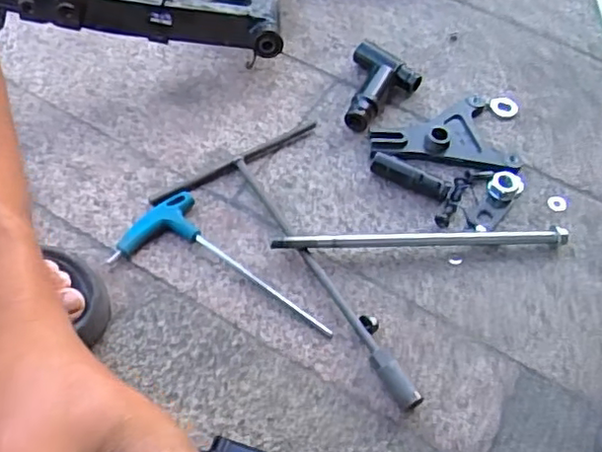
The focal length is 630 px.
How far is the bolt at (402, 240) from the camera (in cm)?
55.7
